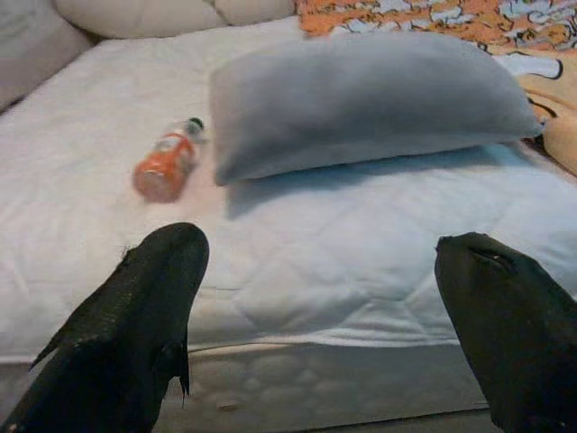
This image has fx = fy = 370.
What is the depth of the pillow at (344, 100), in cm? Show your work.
Actual size ~ 35.3 cm
Edges: (213, 120), (510, 75)
Apparent size = sqrt((510 - 213)**2 + (120 - 75)**2) = 300 px
Distance from the camera = focal length * actual size / apparent size = 370 * 35.3 / 300 = 43.5 cm
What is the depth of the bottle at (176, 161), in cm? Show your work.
Actual size ~ 5.7 cm
Edges: (153, 149), (191, 169)
Apparent size = sqrt((191 - 153)**2 + (169 - 149)**2) = 43 px
Distance from the camera = focal length * actual size / apparent size = 370 * 5.7 / 43 = 49.0 cm
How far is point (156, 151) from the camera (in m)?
0.477
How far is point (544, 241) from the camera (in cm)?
39.2
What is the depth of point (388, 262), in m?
0.389
